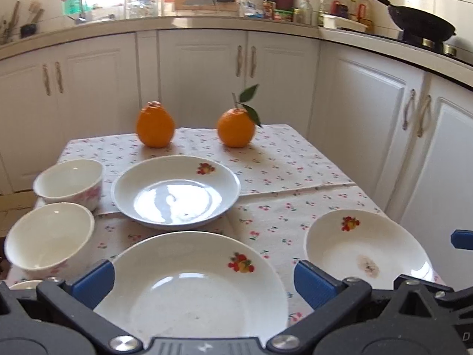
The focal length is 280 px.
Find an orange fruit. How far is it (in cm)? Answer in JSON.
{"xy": [155, 126], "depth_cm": 52.5}
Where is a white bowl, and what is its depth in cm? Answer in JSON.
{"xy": [171, 193], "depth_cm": 42.6}
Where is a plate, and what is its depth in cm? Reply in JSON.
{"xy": [362, 244], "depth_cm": 32.7}
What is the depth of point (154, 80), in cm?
107.9
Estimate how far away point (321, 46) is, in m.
1.084
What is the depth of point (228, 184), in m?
0.413
